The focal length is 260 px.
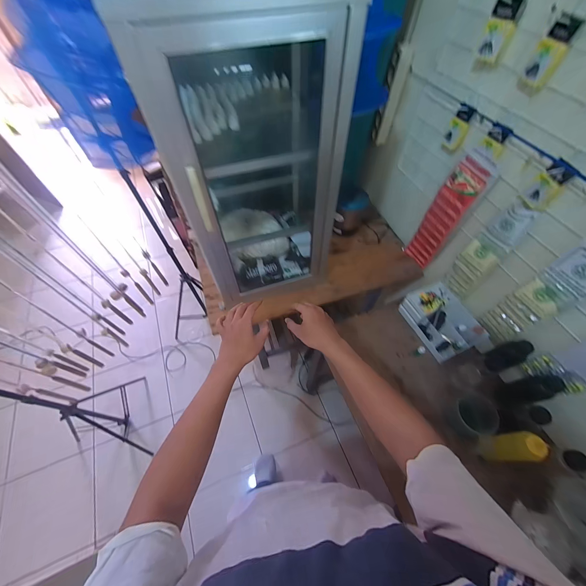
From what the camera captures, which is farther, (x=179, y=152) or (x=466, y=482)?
(x=179, y=152)

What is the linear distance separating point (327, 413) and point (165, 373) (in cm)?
95.7

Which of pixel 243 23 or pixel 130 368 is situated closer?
pixel 243 23

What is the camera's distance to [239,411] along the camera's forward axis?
1437mm

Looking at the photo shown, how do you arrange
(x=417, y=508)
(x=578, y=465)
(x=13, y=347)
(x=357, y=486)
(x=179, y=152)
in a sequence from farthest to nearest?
1. (x=357, y=486)
2. (x=13, y=347)
3. (x=578, y=465)
4. (x=179, y=152)
5. (x=417, y=508)

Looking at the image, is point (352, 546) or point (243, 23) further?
point (243, 23)

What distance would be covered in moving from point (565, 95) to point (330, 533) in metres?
0.829

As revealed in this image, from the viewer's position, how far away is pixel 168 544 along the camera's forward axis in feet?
0.992

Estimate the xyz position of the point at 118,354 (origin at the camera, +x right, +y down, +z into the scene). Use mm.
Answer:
(-1012, 354, 1507)

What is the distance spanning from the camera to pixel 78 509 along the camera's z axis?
4.044 ft

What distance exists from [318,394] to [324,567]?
4.084 ft

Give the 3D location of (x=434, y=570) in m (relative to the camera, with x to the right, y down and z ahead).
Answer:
(0.138, 0.271, 0.254)

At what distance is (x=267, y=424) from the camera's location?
4.619ft

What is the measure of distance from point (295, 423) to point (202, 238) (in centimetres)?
119.4

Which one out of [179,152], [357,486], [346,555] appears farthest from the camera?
[357,486]

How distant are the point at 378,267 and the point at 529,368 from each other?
53.1cm

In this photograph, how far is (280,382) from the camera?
1515mm

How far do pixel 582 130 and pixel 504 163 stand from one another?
134 millimetres

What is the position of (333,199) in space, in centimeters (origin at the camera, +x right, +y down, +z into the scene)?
(9.9, -22.8, 63.7)

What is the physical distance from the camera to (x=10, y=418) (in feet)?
4.404

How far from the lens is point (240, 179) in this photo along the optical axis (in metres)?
0.819

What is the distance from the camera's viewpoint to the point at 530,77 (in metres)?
0.511

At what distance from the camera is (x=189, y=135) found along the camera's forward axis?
43.2 centimetres
